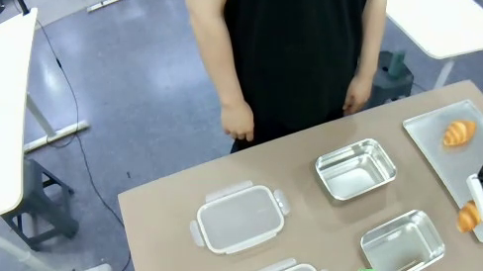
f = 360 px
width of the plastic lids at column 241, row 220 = 19.7 cm.
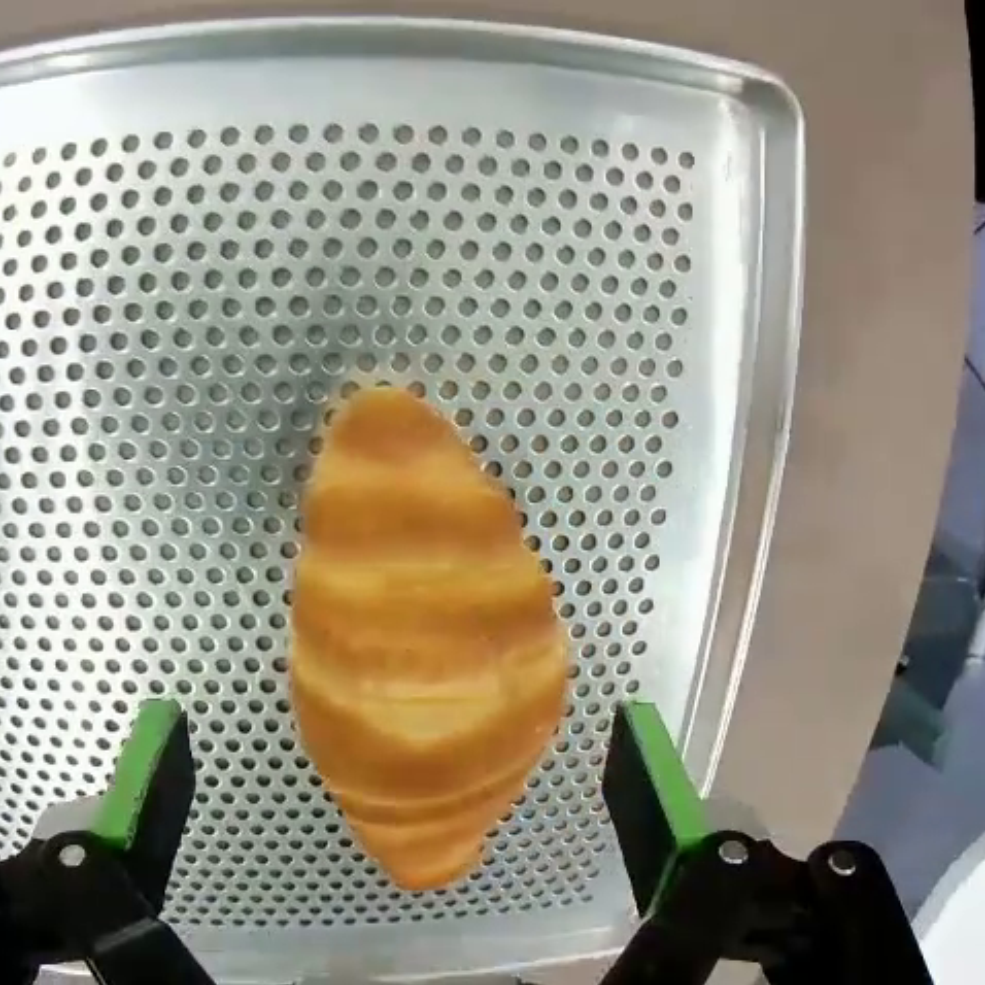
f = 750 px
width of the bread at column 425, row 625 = 6.6 cm.
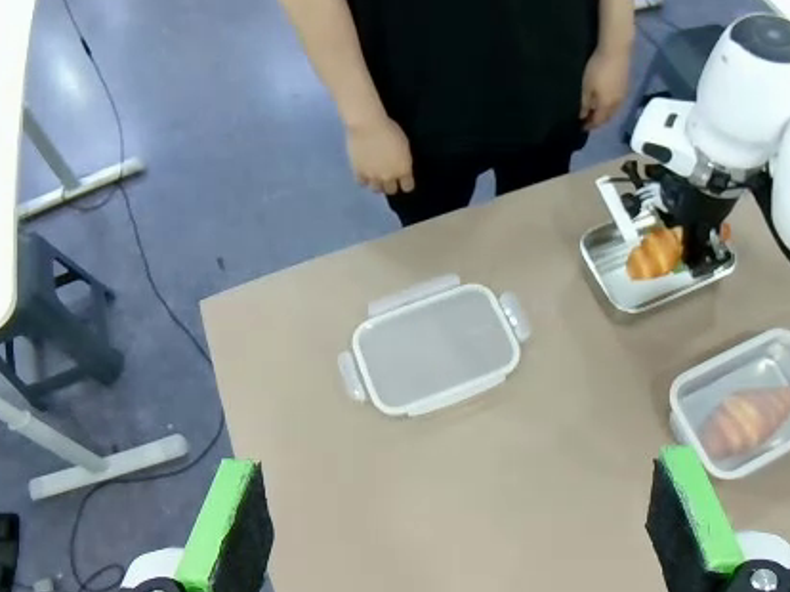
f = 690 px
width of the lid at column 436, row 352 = 21.6 cm.
